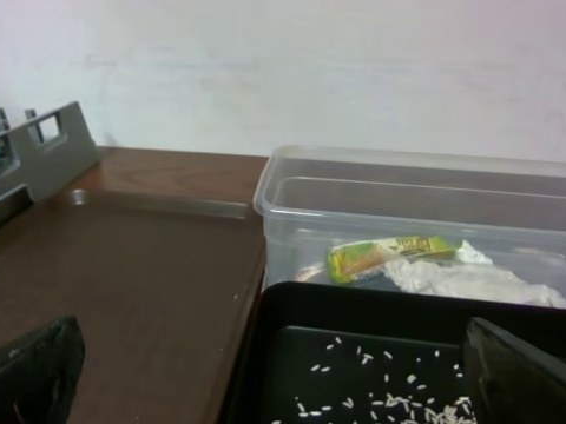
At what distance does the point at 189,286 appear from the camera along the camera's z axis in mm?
358

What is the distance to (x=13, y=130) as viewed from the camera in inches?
17.36

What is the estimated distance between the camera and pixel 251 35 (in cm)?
53.8

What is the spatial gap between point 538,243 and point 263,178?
213 mm

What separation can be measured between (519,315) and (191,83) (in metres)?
0.513

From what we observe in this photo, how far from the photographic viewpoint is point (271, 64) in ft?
1.816

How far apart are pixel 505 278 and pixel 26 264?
0.458 metres

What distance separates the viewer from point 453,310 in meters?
0.292

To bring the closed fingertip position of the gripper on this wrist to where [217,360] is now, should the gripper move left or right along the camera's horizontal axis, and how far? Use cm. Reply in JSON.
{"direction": "left", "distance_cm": 4.5}

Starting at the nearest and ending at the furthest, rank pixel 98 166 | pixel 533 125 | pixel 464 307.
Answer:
pixel 464 307
pixel 533 125
pixel 98 166

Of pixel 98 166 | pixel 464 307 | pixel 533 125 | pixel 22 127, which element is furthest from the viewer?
pixel 98 166

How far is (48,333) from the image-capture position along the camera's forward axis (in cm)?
7.7

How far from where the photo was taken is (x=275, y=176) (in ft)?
1.129

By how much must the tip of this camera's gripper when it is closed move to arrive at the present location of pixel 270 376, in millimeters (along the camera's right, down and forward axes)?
(-5, 86, 184)

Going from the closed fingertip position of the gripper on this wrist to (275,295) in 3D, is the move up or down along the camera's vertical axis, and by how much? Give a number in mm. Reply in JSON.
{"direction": "down", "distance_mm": 31}

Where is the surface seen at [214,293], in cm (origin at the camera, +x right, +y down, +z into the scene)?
(-6.4, 7.5, 35.0)

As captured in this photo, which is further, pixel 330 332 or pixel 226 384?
pixel 330 332

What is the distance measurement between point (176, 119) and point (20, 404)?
0.595 metres

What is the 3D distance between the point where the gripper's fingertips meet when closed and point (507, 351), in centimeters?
5.4

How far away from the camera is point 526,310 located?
28.7 cm

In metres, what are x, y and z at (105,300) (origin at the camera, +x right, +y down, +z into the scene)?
(-0.160, 0.080, 0.338)

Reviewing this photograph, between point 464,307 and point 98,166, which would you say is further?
point 98,166

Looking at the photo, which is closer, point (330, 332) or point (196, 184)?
point (330, 332)

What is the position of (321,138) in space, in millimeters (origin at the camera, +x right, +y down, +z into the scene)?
(59, -115, 598)

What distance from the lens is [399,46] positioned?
51.9 centimetres

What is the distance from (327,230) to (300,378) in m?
0.110

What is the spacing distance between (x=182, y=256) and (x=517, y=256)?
30.5 cm
